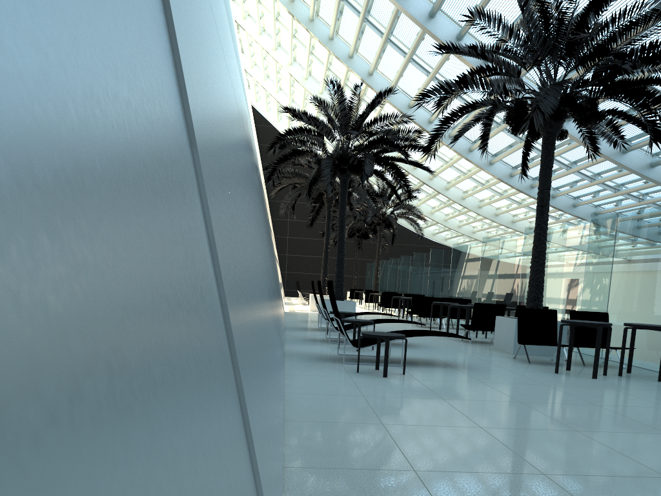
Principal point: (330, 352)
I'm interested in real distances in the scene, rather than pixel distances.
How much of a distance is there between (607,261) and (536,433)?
23.3 feet

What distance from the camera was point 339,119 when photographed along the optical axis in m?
14.7

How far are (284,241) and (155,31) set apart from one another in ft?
129

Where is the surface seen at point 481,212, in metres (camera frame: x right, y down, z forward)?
(7.57, -7.06, 28.27)

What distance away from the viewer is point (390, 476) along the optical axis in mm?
3315

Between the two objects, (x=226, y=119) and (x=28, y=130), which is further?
(x=226, y=119)

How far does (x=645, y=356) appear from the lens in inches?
365

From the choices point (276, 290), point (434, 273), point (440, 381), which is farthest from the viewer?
point (434, 273)

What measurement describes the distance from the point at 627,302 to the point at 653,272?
2.63 ft

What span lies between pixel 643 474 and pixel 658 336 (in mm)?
6332

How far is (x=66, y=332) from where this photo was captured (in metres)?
0.56

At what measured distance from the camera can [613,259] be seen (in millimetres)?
10316

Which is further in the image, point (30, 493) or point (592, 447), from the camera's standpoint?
point (592, 447)

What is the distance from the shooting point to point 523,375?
7752 mm

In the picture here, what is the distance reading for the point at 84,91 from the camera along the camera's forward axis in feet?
2.48

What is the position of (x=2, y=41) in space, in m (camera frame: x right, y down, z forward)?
(-0.31, -0.29, 0.53)

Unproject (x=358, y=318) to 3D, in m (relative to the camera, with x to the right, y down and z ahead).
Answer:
(0.96, -1.18, 19.21)

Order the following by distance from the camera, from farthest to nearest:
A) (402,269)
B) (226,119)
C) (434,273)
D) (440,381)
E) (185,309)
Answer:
(402,269) → (434,273) → (440,381) → (226,119) → (185,309)

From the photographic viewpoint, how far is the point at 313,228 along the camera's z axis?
40178mm

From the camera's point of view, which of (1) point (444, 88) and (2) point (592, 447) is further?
(1) point (444, 88)

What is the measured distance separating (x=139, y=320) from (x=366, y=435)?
3466 mm

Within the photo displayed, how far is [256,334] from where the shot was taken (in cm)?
305

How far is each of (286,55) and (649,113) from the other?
70.4 ft
